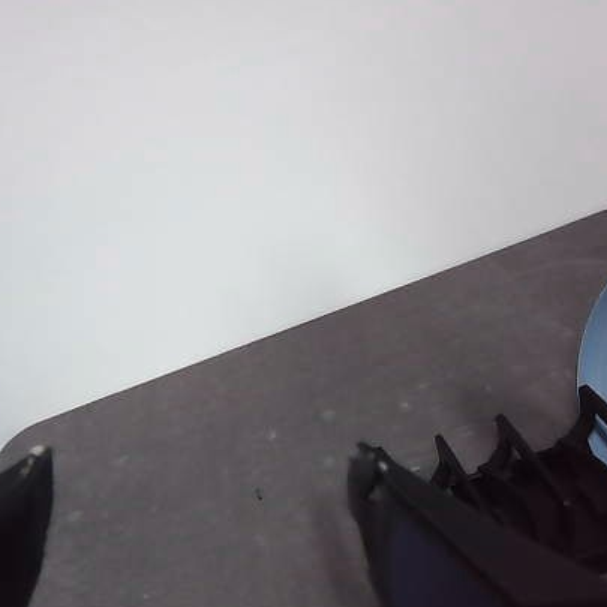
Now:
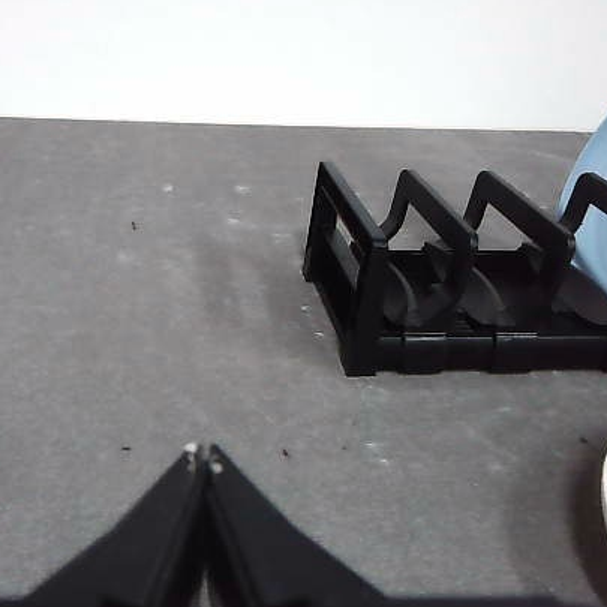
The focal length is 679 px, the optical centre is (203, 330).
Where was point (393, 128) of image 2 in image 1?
[438, 272]
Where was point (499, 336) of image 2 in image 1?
hidden
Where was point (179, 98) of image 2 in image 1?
[255, 320]
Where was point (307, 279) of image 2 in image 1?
hidden
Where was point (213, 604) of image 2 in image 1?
on the gripper
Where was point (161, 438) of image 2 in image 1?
out of view
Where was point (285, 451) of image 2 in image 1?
out of view
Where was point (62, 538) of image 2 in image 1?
out of view
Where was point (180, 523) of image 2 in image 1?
on the gripper
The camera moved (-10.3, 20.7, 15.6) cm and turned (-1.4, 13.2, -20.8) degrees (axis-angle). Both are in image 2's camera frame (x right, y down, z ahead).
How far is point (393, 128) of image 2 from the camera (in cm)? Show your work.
Match in image 1: (438, 272)
Lens distortion: small
With the camera's turn undone = (438, 272) rotated by (1.4, -13.2, 20.8) degrees = (284, 315)
Parallax in y = 315 - 128 = 187 px
Pixels from centre = 315 - 330 = -15 px
Depth = (focal length * move down - pixels from centre * move ahead) / parallax = (679 * 20.7 - (-15) * 15.6) / 187 = (14055.3 - (-234)) / 187 = 14289.3 / 187 = 76.4 cm
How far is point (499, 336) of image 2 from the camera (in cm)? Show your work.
Match in image 1: hidden, so can't triangulate
Depth by eye ≈ 36.3 cm
